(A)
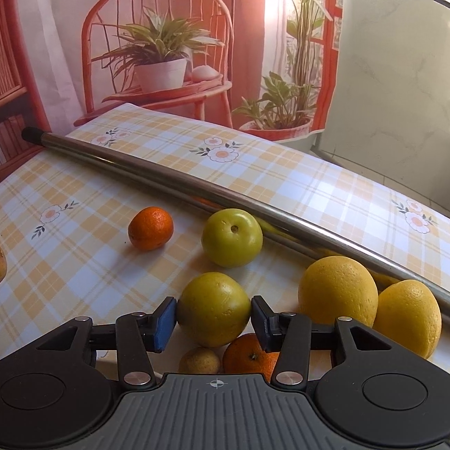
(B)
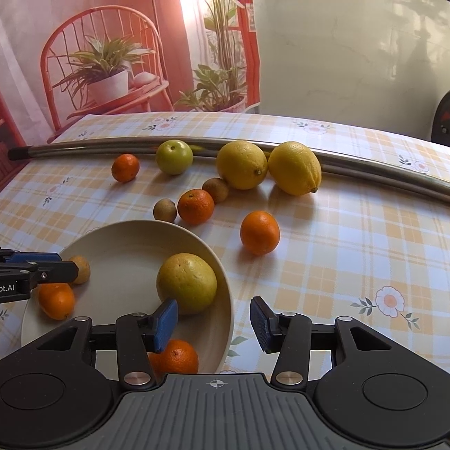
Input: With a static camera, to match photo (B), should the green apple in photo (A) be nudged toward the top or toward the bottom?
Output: Toward the top
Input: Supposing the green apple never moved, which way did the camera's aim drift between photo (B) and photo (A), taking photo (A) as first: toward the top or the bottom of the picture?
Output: The bottom
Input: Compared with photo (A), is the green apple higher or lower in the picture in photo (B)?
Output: Higher
